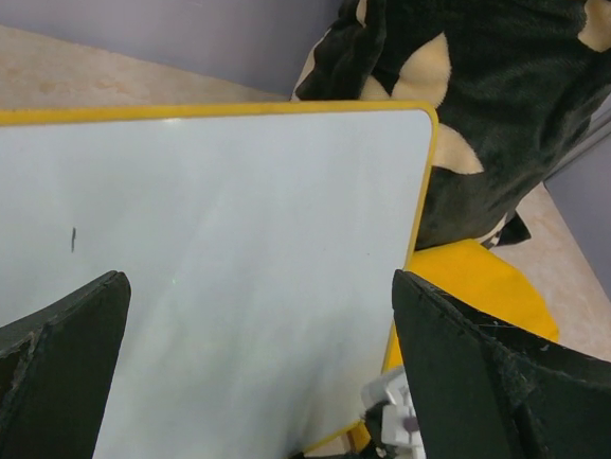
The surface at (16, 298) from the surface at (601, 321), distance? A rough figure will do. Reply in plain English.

As the crow flies, the surface at (16, 298) to the surface at (601, 321) is 791 mm.

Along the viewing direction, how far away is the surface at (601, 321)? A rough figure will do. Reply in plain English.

The camera sees the surface at (601, 321) at a depth of 727 mm.

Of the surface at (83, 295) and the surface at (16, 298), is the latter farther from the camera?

Yes

